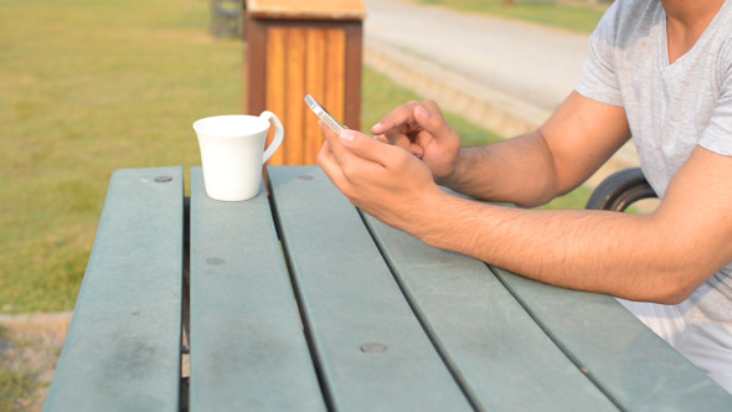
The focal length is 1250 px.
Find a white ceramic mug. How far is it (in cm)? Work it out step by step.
Position in the image: (236, 153)
Edges: (216, 199), (251, 116)
Size in pixels = √((251 − 216)² + (199 − 116)²) = 90 px
True size ≈ 10.0 cm
Distance from the camera = focal length × true size ÷ size in pixels = 1250 × 10.0 ÷ 90 = 138.9 cm
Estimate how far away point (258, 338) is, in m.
1.097
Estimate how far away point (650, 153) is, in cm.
147.2
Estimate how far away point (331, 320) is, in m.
1.126
